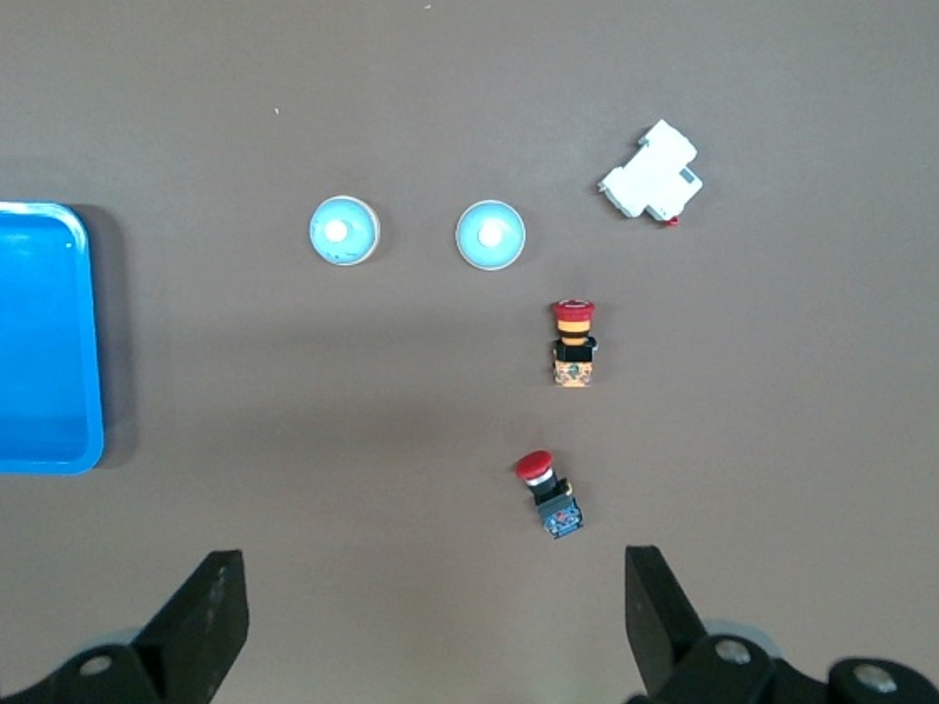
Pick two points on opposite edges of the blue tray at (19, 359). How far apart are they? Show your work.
True span ≈ 25.9 cm
Edge pixels: (21, 204), (21, 471)
Span in pixels = 471 - 204 = 267 px
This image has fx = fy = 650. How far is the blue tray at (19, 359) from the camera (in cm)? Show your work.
Distance from the camera = focal length * true span / span in pixels = 650 * 25.9 / 267 = 63.1 cm
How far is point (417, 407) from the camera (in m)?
0.633
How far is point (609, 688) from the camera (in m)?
0.670
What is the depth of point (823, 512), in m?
0.630
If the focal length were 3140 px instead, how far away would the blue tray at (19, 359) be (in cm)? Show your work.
Distance from the camera = focal length * true span / span in pixels = 3140 * 25.9 / 267 = 304.6 cm
